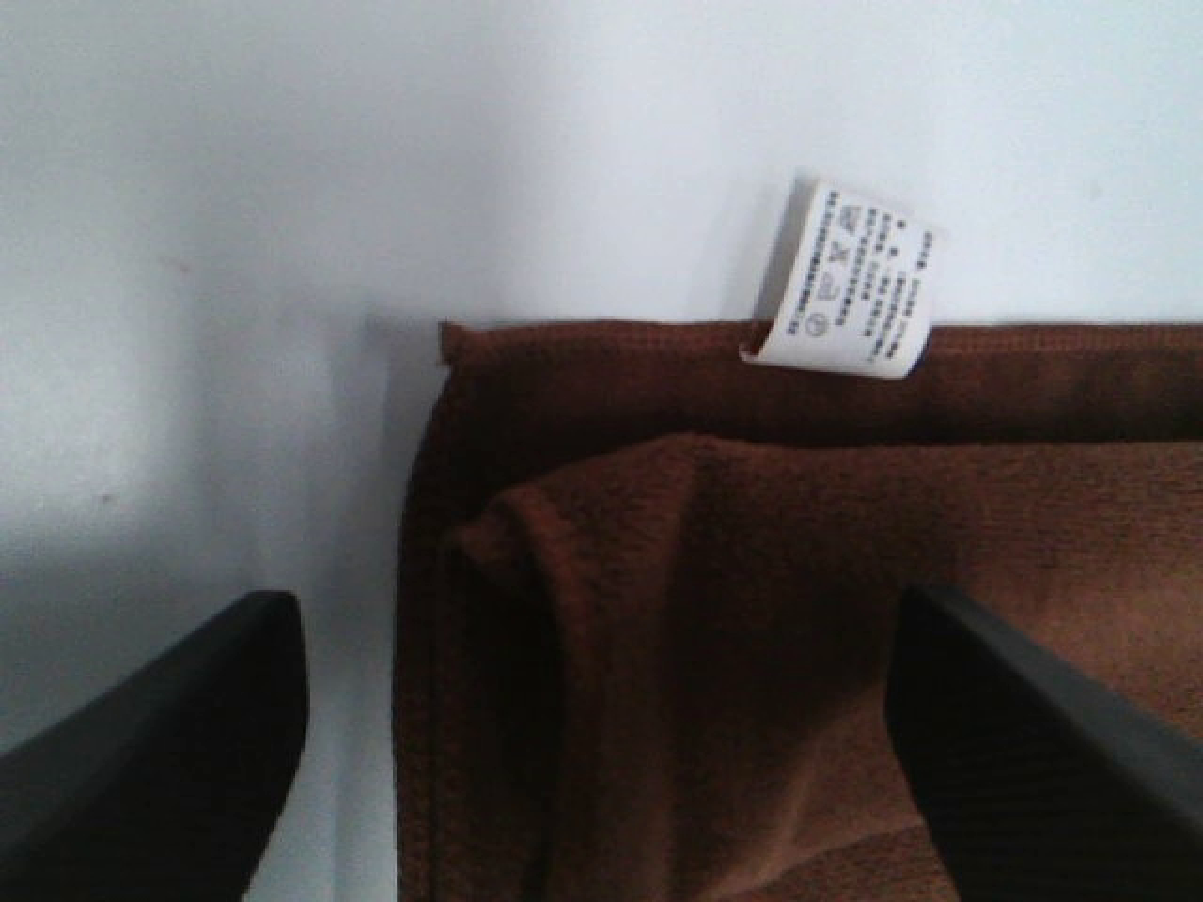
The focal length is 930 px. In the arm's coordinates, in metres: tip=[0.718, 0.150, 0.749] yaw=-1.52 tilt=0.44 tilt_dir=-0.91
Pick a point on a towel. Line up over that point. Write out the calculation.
Towel: pixel (790, 622)
Spot straight below the gripper: (597, 653)
Gap right in the image ≈ 0.026 m
Gap up in the image ≈ 0.003 m
Image right, in the arm's axes = (cos(yaw), sin(yaw)) = (cos(-1.52), sin(-1.52)) = (0.051, -0.999)
Image up, in the arm's axes = (-sin(yaw), cos(yaw)) = (0.999, 0.051)
Move = gap right · image right + gap up · image up = 0.026 · (0.051, -0.999) + 0.003 · (0.999, 0.051) = (0.004, -0.026) m
Target = tip + move = (0.718, 0.150) + (0.004, -0.026) = (0.722, 0.124) m
Distance to move = √(0.004² + (-0.026)²) = 0.026 m
Lined up to begin with (within 0.02 m)? 0.026 ≥ 0.02, so no
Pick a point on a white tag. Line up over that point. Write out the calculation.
White tag: pixel (846, 282)
Spot straight below the gripper: (597, 653)
Gap right in the image ≈ 0.057 m
Gap up in the image ≈ 0.050 m
Image right, in the arm's axes = (cos(yaw), sin(yaw)) = (cos(-1.52), sin(-1.52)) = (0.051, -0.999)
Image up, in the arm's axes = (-sin(yaw), cos(yaw)) = (0.999, 0.051)
Move = gap right · image right + gap up · image up = 0.057 · (0.051, -0.999) + 0.050 · (0.999, 0.051) = (0.053, -0.054) m
Target = tip + move = (0.718, 0.150) + (0.053, -0.054) = (0.771, 0.096) m
Distance to move = √(0.053² + (-0.054)²) = 0.076 m
Lined up to begin with (within 0.02 m)? 0.076 ≥ 0.02, so no
